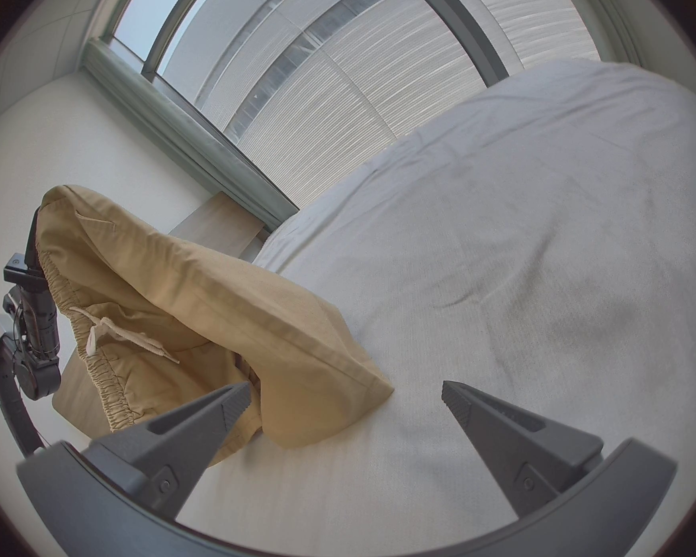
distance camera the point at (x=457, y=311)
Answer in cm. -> 16.5 cm.
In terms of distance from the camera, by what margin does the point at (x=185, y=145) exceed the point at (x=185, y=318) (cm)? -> 81.1 cm.
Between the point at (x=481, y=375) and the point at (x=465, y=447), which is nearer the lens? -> The point at (x=465, y=447).
